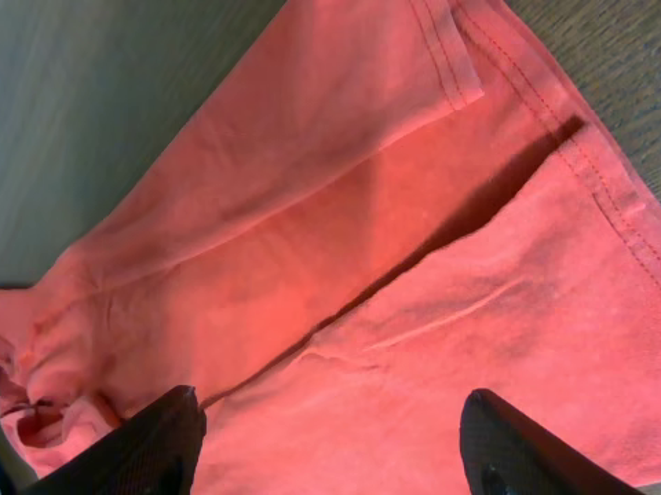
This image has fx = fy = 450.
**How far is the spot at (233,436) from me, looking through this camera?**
0.337 metres

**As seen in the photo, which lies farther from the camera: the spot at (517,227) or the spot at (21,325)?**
the spot at (21,325)

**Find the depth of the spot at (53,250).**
0.412 metres

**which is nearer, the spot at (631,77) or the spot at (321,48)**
the spot at (631,77)

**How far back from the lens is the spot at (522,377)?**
0.214 metres

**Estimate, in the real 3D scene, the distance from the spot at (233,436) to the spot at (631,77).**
0.327 metres

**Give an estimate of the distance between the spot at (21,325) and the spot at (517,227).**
0.500 metres

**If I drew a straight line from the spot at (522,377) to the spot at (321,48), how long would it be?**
0.193 metres

